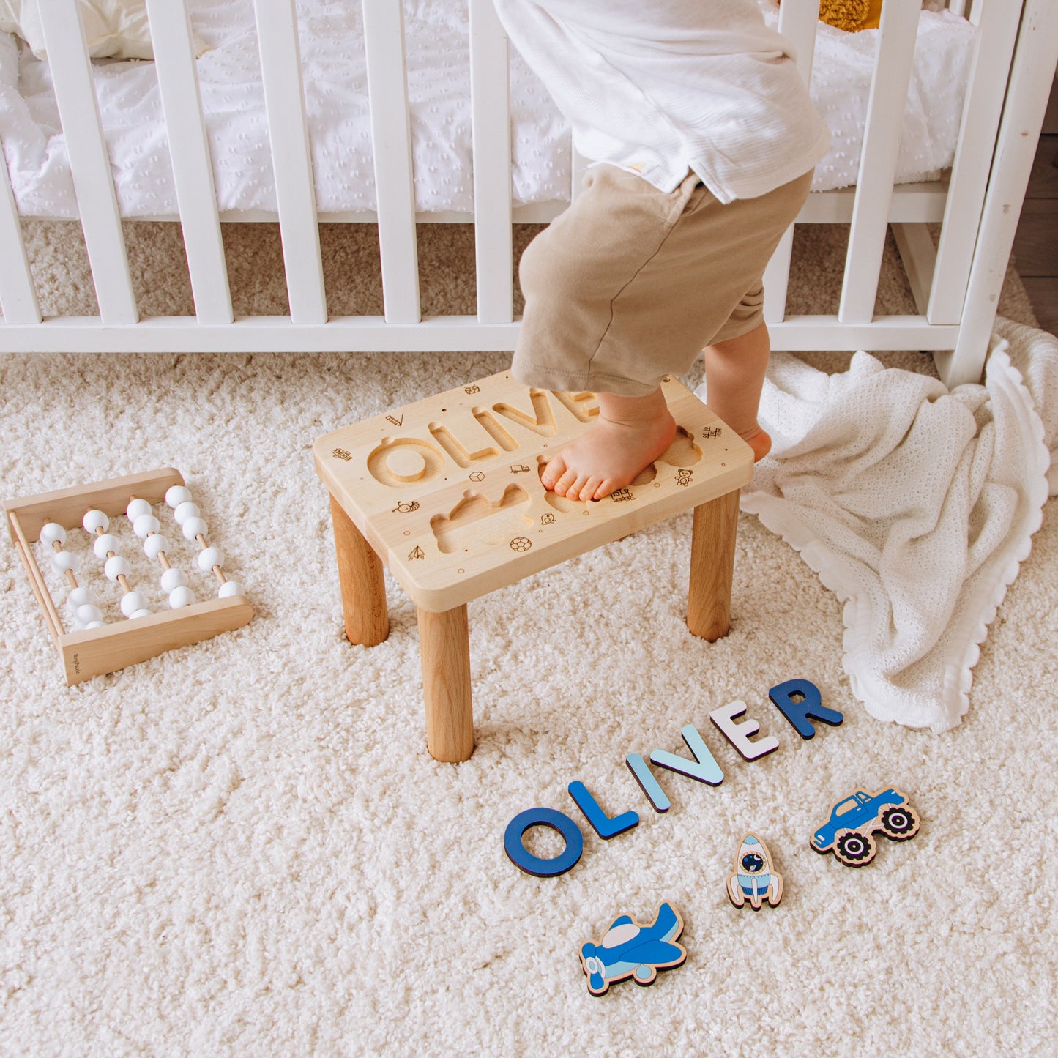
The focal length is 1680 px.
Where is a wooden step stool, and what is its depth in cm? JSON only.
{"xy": [506, 518], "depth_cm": 131.5}
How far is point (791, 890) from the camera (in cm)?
127.7
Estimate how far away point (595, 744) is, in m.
1.387
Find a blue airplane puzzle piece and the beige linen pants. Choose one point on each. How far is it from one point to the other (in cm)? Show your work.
Blue airplane puzzle piece: at (634, 950), depth ≈ 122.9 cm
Beige linen pants: at (643, 282), depth ≈ 126.8 cm
Difference across the image ≈ 49.5 cm
Depth difference = 126.8 - 122.9 = 3.9 cm
Straight-line distance = √(difference across the image² + depth difference²) = √(49.5² + 3.9²) = 49.7 cm
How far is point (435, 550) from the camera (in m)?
1.275
